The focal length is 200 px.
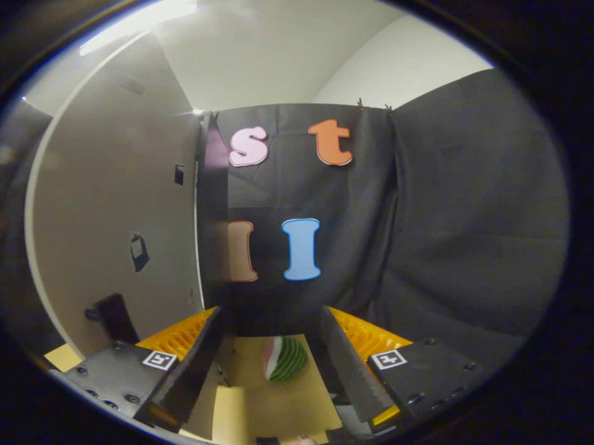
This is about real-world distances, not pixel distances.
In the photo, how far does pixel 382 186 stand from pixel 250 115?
70.2 cm

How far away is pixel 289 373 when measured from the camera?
0.488 meters

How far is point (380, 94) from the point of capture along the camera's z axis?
834 millimetres

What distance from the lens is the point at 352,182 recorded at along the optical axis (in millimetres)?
824

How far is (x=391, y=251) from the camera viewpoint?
80.0 cm

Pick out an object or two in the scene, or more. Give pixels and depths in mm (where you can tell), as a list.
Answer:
- booth wall (453, 235): 503 mm
- cabinet door (113, 210)
- floor (274, 402)

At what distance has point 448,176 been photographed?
531 mm

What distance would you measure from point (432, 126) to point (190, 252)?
90.9 cm

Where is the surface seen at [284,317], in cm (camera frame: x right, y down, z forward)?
(-4.8, 50.3, 84.4)

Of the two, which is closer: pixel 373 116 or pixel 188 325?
pixel 188 325

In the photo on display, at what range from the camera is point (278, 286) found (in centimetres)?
83.8

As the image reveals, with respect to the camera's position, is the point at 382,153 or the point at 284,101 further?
the point at 284,101

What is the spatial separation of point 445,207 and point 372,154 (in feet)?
1.323

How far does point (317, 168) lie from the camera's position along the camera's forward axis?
0.827m

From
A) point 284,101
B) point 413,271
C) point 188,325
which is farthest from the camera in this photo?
point 284,101

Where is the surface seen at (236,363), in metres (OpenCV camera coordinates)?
(-0.222, 0.626, 0.573)

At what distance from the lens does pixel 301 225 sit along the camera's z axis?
0.830 m

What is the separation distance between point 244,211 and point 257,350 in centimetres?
68.9
